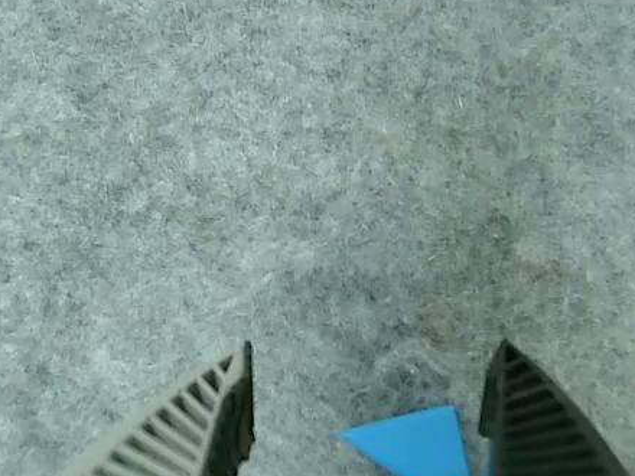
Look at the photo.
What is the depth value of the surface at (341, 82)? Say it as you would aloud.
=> Twenty-one centimetres
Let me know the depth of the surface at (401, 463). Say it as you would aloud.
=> Eighteen centimetres
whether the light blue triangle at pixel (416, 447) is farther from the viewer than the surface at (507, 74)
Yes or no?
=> No
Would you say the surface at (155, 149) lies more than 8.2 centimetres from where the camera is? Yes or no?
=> Yes
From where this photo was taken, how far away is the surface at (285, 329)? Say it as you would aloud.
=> Nineteen centimetres
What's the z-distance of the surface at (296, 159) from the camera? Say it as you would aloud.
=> Twenty centimetres
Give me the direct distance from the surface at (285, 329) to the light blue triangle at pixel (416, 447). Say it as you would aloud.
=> Five centimetres
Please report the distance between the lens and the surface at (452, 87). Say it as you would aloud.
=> Twenty-one centimetres
